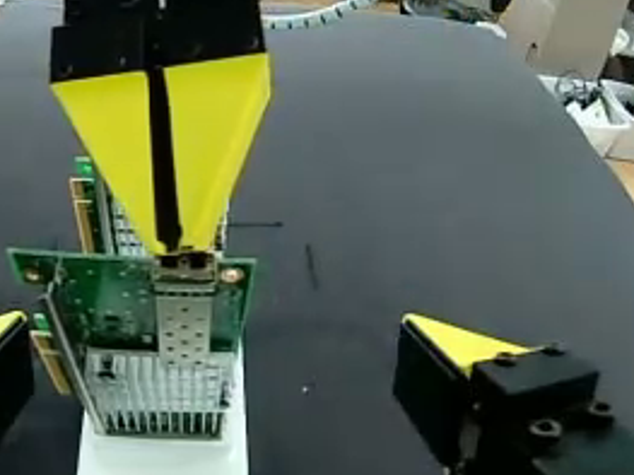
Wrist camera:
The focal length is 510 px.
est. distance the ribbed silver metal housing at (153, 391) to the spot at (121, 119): 11.3 centimeters
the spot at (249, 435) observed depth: 24.5 centimeters
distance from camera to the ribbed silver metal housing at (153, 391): 17.4 centimeters
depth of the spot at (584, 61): 184.0 centimeters
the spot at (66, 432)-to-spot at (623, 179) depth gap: 161.0 centimeters
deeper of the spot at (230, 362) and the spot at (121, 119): the spot at (230, 362)
